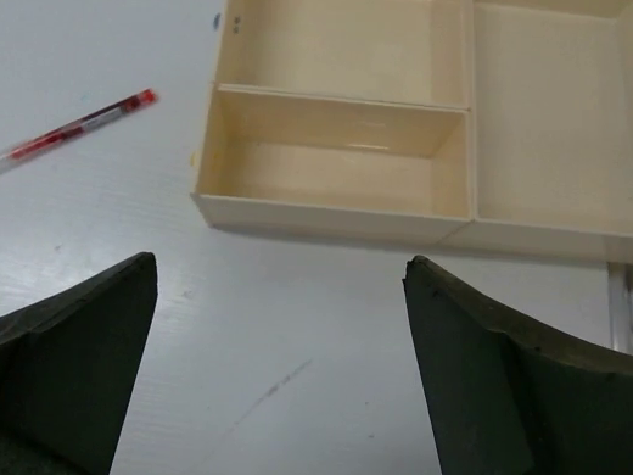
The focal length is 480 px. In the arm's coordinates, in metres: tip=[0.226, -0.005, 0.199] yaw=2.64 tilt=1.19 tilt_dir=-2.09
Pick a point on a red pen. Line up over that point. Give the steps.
Red pen: at (12, 157)
Spot straight below the gripper: (283, 316)
Gap right in the image ≈ -0.203 m
Gap up in the image ≈ 0.114 m
Image right, in the arm's axes = (cos(yaw), sin(yaw)) = (cos(2.64), sin(2.64)) = (-0.877, 0.481)
Image up, in the arm's axes = (-sin(yaw), cos(yaw)) = (-0.481, -0.877)
Move = gap right · image right + gap up · image up = -0.203 · (-0.877, 0.481) + 0.114 · (-0.481, -0.877) = (0.123, -0.198) m
Target = tip + move = (0.226, -0.005) + (0.123, -0.198) = (0.349, -0.203) m
Length of the move = √(0.123² + (-0.198)²) = 0.233 m
Lined up already (within 0.02 m)? 0.233 ≥ 0.02, so no
